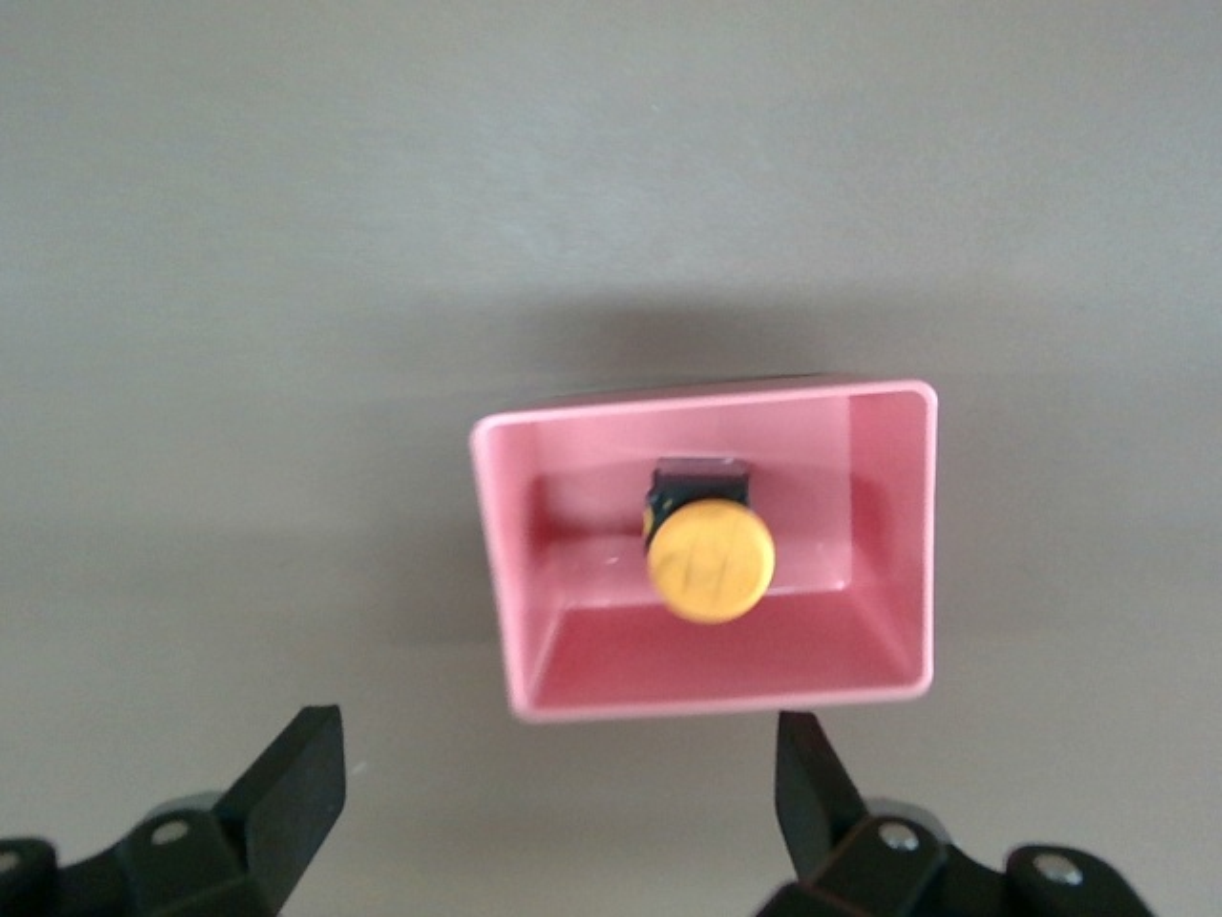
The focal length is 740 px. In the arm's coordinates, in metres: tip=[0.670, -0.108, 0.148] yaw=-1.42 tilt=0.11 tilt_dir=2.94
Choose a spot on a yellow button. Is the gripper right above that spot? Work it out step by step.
Yellow button: at (709, 558)
Going straight down, the gripper lands at: (600, 524)
Offset right in the picture ≈ 0.038 m
Offset up in the picture ≈ 0.013 m, ignoring height (the point only appears below the landing spot because of the viewpoint)
Picture right, in the arm's axes = (cos(yaw), sin(yaw)) = (cos(-1.42), sin(-1.42)) = (0.150, -0.989)
Picture up, in the arm's axes = (-sin(yaw), cos(yaw)) = (0.989, 0.150)
Move = offset right · picture right + offset up · picture up = 0.038 · (0.150, -0.989) + 0.013 · (0.989, 0.150) = (0.019, -0.036) m
Goal = tip + move = (0.670, -0.108) + (0.019, -0.036) = (0.689, -0.144) m
Distance to move = √(0.019² + (-0.036)²) = 0.041 m
Lined up (within 0.02 m)? 0.041 ≥ 0.02, so no
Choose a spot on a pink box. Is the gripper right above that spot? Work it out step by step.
Pink box: at (919, 535)
Going straight down, the gripper lands at: (600, 524)
Offset right in the picture ≈ 0.111 m
Offset up in the picture ≈ 0.014 m
Picture right, in the arm's axes = (cos(yaw), sin(yaw)) = (cos(-1.42), sin(-1.42)) = (0.150, -0.989)
Picture up, in the arm's axes = (-sin(yaw), cos(yaw)) = (0.989, 0.150)
Move = offset right · picture right + offset up · picture up = 0.111 · (0.150, -0.989) + 0.014 · (0.989, 0.150) = (0.030, -0.108) m
Goal = tip + move = (0.670, -0.108) + (0.030, -0.108) = (0.700, -0.216) m
Distance to move = √(0.030² + (-0.108)²) = 0.112 m
Lined up (within 0.02 m)? 0.112 ≥ 0.02, so no
